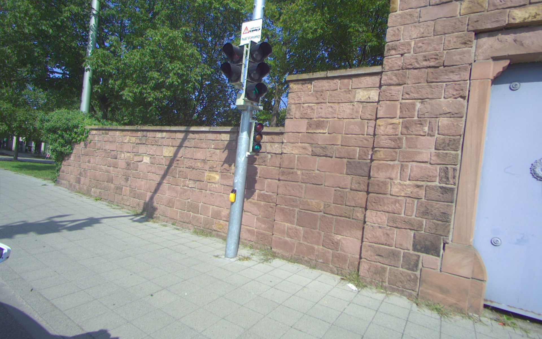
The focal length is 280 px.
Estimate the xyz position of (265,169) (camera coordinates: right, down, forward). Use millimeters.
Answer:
(-114, -138, 4939)

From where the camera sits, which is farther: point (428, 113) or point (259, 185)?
point (259, 185)

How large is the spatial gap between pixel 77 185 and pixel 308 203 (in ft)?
26.2

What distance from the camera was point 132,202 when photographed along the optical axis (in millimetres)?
7064

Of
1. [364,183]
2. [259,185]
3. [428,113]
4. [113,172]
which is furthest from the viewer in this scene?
[113,172]

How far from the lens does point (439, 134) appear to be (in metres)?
3.46

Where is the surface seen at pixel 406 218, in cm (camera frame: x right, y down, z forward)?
(173, 52, 360)

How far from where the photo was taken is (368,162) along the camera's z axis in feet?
12.9

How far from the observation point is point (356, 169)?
4.01 m

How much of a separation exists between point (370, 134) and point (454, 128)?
39.4 inches

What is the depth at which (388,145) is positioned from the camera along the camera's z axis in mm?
3747

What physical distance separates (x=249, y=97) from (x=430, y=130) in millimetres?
2418

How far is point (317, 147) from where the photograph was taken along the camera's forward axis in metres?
4.31

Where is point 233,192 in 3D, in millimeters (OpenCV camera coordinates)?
(-597, 228, 4302)

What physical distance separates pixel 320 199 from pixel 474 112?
7.31ft

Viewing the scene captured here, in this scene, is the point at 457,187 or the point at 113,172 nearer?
the point at 457,187

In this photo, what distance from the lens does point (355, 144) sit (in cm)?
405

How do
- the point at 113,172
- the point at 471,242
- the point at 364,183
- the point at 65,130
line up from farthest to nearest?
the point at 65,130 → the point at 113,172 → the point at 364,183 → the point at 471,242

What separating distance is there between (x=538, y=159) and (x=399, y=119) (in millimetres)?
1540

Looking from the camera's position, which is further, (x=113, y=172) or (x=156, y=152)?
(x=113, y=172)

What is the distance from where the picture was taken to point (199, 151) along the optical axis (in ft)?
19.2

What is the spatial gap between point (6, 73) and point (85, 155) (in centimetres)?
869

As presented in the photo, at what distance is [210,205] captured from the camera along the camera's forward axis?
221 inches
